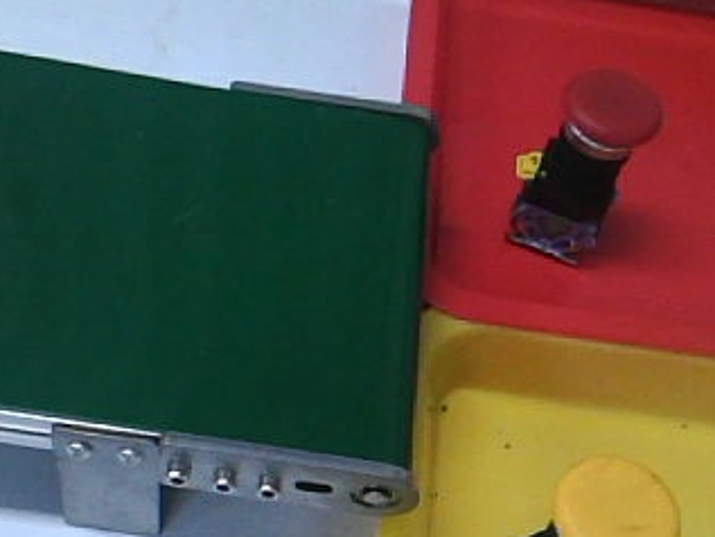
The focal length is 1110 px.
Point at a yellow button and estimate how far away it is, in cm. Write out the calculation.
Pixel: (614, 515)
Edge pixels: (553, 515), (677, 515)
Span in pixels = 677 - 553 = 124 px
True span: about 3.7 cm
Distance from the camera = focal length * true span / span in pixels = 1110 * 3.7 / 124 = 33.1 cm
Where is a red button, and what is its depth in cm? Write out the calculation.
Pixel: (614, 109)
Edge pixels: (565, 108), (661, 108)
Span in pixels = 661 - 565 = 96 px
True span: about 3.7 cm
Distance from the camera = focal length * true span / span in pixels = 1110 * 3.7 / 96 = 42.8 cm
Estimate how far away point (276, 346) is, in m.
0.357
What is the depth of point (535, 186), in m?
0.449
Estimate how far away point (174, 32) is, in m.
0.527
